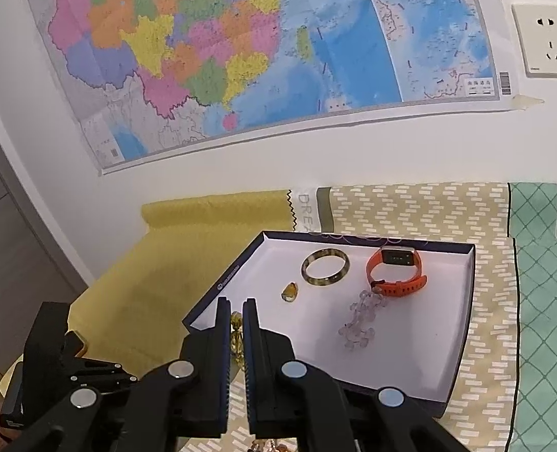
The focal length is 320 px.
Range to the orange watch at pixel (396, 255) (centimetres)? Reply in plain English. Answer: Seen from the camera, the orange watch at pixel (396, 255) lies at a depth of 35.0 centimetres.
Which has the larger distance to the camera, the navy box at pixel (409, 360) or pixel (390, 45)? Reply in plain English. Answer: Between the navy box at pixel (409, 360) and pixel (390, 45), the object deeper in the scene is pixel (390, 45).
Say the depth of the small pendant at pixel (289, 291). [centimetres] Reply in plain English. Answer: The distance between the camera and the small pendant at pixel (289, 291) comes out to 36.9 centimetres.
